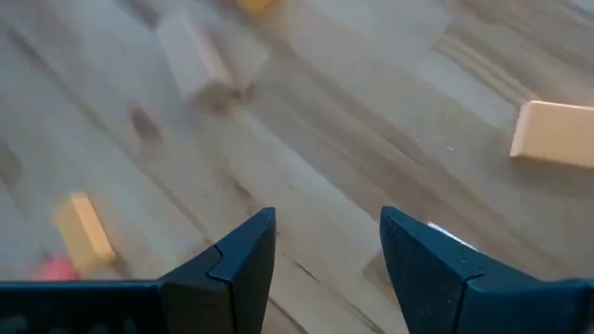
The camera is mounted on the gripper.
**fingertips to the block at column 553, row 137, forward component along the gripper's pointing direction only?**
0.055 m

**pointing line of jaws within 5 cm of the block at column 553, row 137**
no

